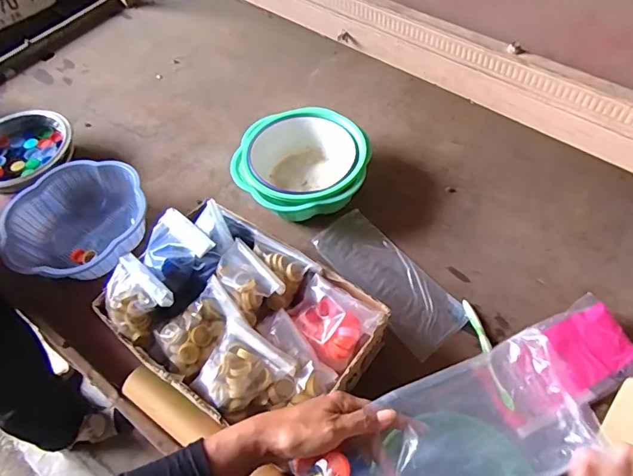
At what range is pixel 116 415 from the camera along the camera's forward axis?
52.68 inches

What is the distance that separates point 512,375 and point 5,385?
3.378ft

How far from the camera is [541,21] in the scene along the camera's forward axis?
0.52m

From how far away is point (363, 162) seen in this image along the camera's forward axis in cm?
84.0

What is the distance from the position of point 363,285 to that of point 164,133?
59.6 cm

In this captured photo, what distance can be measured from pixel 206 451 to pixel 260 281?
279mm

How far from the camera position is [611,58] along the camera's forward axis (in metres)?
0.48

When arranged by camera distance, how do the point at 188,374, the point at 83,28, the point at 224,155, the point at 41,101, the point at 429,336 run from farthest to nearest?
the point at 83,28 → the point at 41,101 → the point at 224,155 → the point at 429,336 → the point at 188,374

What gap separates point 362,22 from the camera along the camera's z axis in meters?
0.56

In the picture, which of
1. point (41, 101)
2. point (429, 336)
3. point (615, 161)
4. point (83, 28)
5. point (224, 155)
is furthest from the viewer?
point (83, 28)

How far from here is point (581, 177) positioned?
2.888 feet

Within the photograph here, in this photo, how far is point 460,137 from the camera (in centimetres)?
97.1

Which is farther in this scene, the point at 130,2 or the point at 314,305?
the point at 130,2

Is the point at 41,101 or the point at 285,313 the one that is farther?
the point at 41,101

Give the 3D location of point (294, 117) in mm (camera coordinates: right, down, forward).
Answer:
(-44, -243, 921)

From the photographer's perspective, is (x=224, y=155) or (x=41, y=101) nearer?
(x=224, y=155)

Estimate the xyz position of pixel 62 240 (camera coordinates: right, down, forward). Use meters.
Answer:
(-0.506, 0.005, 0.907)

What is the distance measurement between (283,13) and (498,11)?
285 millimetres

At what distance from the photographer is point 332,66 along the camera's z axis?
45.57 inches

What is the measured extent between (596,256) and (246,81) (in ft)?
2.84

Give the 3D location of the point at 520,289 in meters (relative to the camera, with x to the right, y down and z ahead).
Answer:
(0.347, 0.087, 0.775)

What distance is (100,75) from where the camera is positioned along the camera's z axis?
1184 mm

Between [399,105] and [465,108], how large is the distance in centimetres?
14.5
